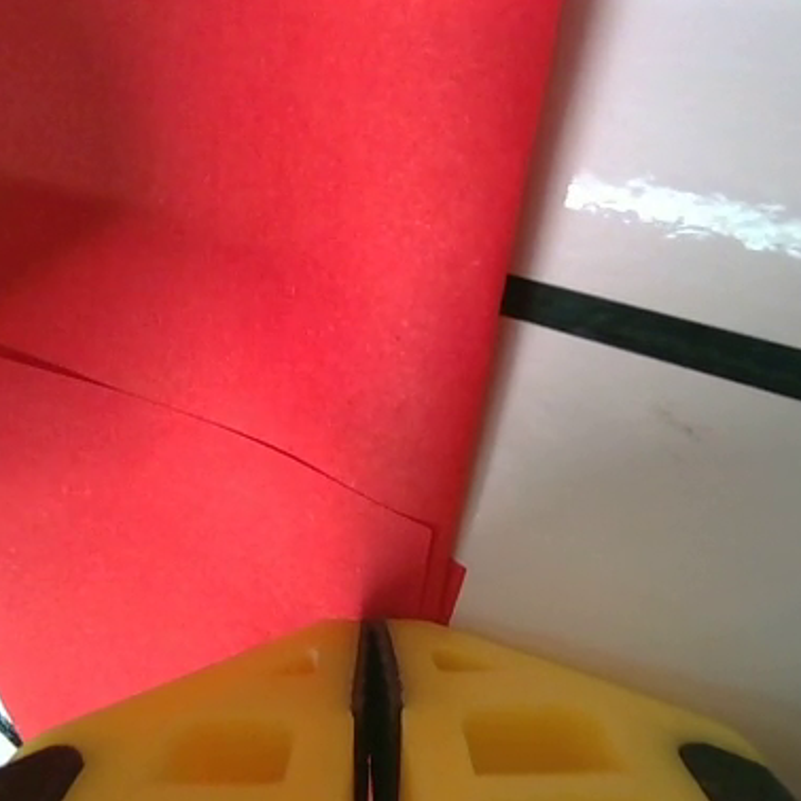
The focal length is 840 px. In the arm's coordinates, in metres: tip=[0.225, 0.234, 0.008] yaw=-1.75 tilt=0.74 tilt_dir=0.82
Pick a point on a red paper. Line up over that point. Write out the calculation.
Red paper: at (215, 217)
Spot straight below the gripper: (383, 659)
Gap right in the image: about -0.014 m
Gap up in the image: about 0.050 m
Image right, in the arm's axes = (cos(yaw), sin(yaw)) = (cos(-1.75), sin(-1.75)) = (-0.178, -0.984)
Image up, in the arm's axes = (-sin(yaw), cos(yaw)) = (0.984, -0.178)
Move = gap right * image right + gap up * image up = -0.014 * (-0.178, -0.984) + 0.050 * (0.984, -0.178) = (0.052, 0.005) m
New position = tip + move = (0.225, 0.234) + (0.052, 0.005) = (0.277, 0.239) m
Distance to move = sqrt(0.052^2 + 0.005^2) = 0.052 m
Lined up already (within 0.02 m)? 0.052 >= 0.02, so no
